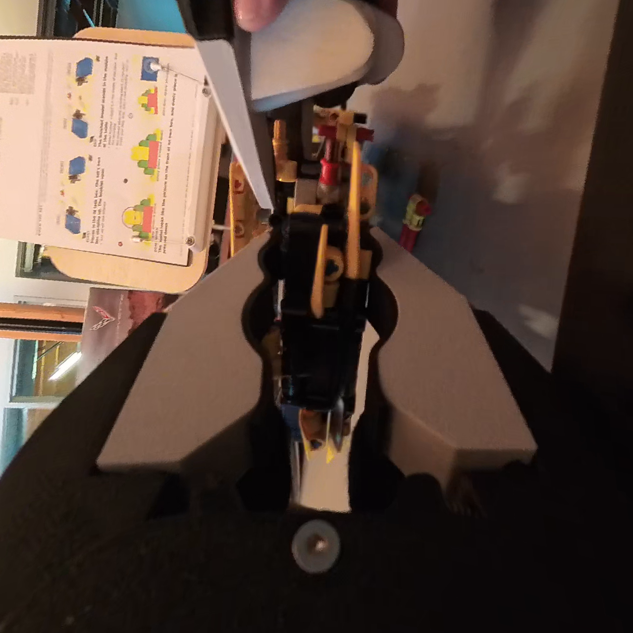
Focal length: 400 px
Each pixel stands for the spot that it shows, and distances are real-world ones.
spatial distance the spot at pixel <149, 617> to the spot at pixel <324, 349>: 7.7cm
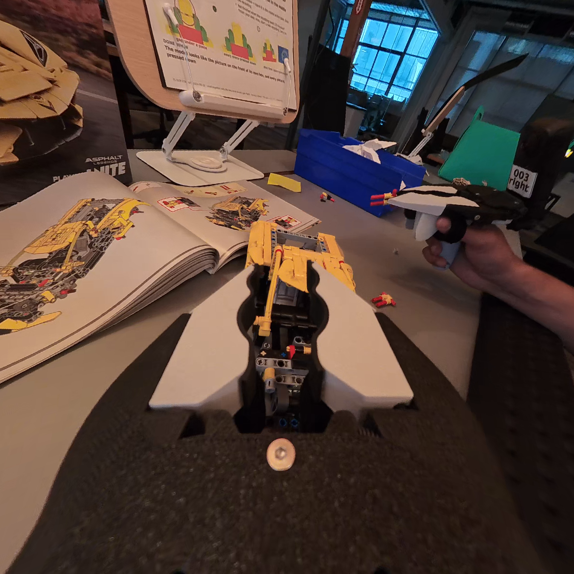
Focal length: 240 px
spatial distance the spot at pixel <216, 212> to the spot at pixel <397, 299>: 29.1cm
